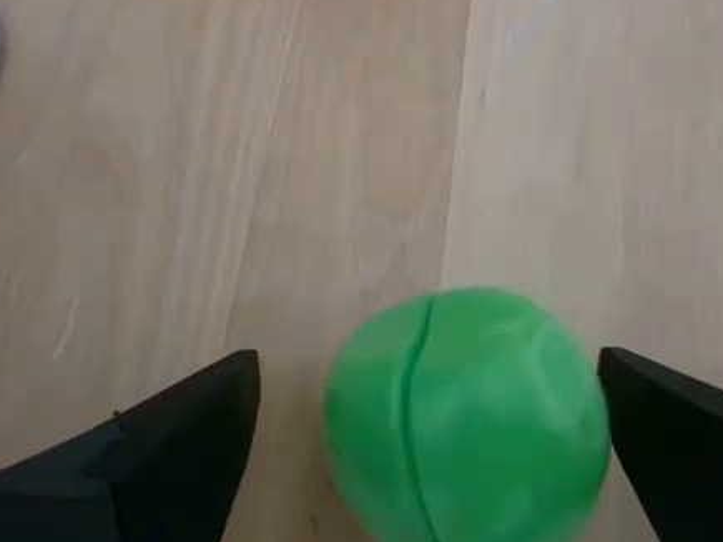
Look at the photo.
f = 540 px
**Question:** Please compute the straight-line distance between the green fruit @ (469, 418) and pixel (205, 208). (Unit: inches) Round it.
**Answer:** roughly 3 in

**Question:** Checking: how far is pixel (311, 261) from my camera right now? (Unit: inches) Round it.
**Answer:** roughly 5 in

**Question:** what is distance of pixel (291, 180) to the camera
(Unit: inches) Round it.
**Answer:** roughly 5 in

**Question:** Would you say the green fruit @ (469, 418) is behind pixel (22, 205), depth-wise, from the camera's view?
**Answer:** no

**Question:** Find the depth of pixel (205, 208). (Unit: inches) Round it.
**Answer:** roughly 5 in

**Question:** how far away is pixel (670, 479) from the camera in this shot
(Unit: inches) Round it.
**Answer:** roughly 3 in

